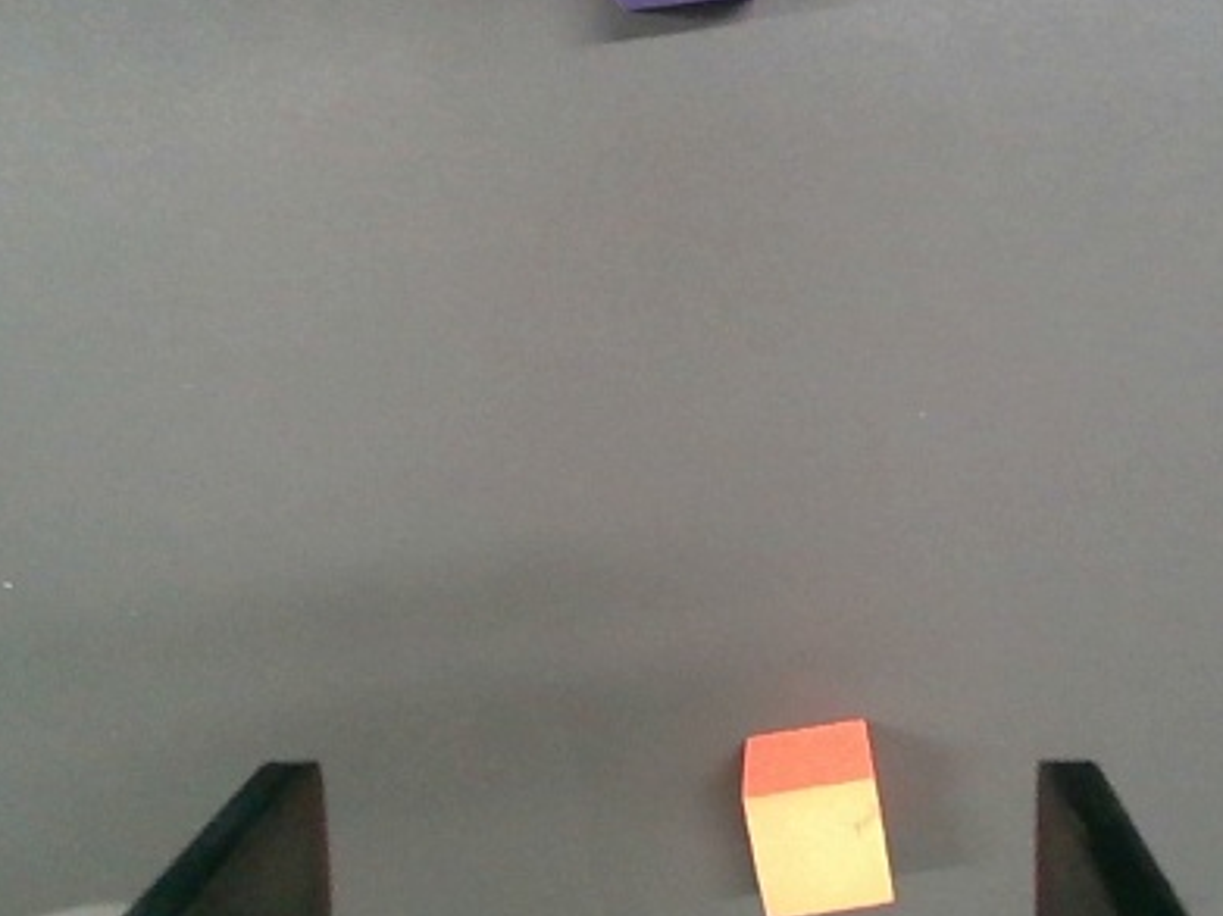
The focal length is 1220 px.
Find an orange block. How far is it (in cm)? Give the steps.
Location: (808, 780)
Endpoints: (799, 728), (828, 910)
Size in pixels = √((828 − 799)² + (910 − 728)²) = 184 px
Actual size ≈ 8.3 cm
Depth = focal length × actual size / size in pixels = 1220 × 8.3 / 184 = 55.0 cm
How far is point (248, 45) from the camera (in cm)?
55.2
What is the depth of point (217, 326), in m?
0.575
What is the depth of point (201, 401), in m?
0.581
